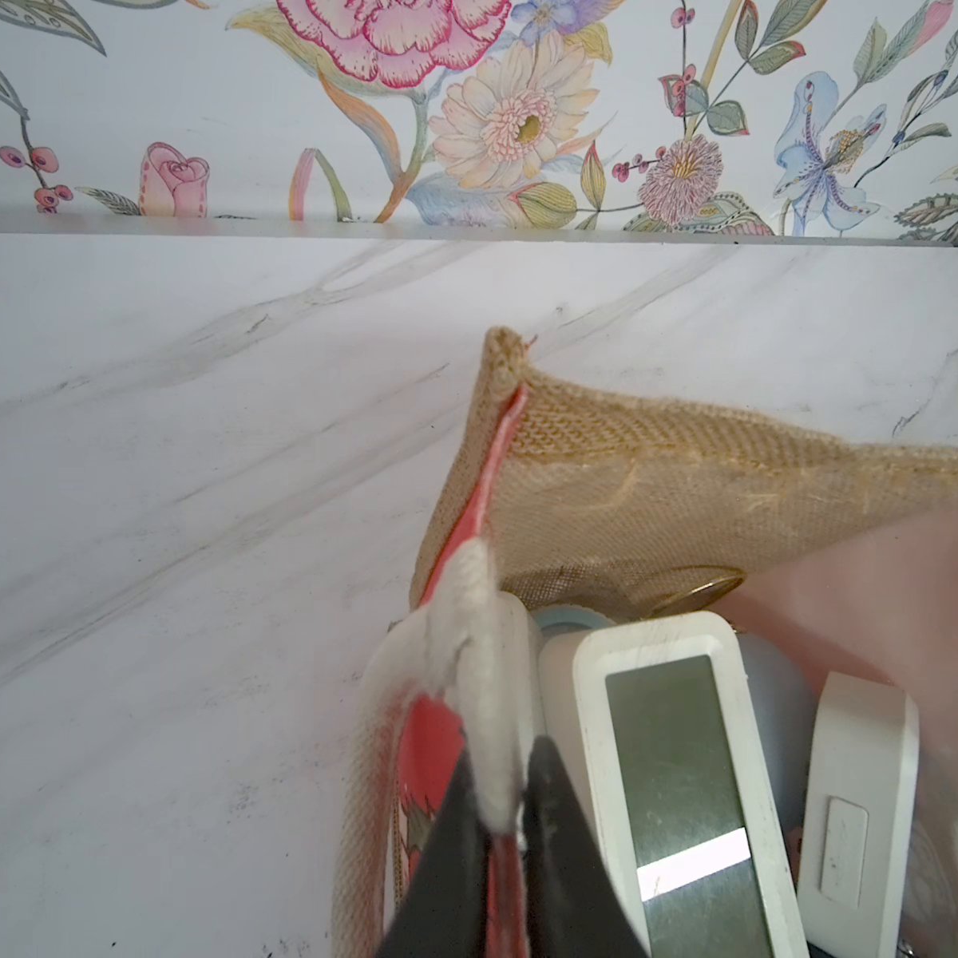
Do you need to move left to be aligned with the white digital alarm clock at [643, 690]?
no
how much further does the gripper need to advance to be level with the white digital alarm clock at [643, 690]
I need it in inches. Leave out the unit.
2.9
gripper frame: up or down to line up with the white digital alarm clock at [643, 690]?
down
